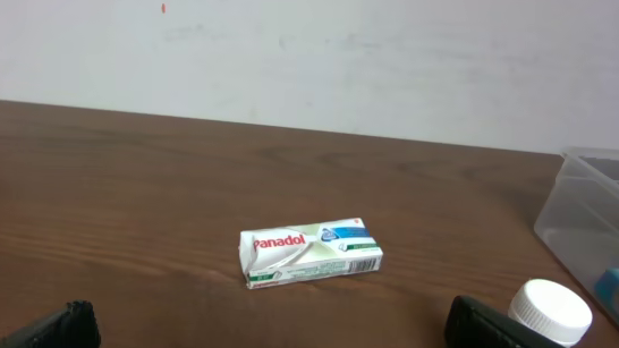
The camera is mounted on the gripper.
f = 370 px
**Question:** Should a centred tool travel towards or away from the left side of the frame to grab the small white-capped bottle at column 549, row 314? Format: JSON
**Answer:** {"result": "away from"}

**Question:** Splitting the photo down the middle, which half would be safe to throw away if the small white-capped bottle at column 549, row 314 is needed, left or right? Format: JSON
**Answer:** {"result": "left"}

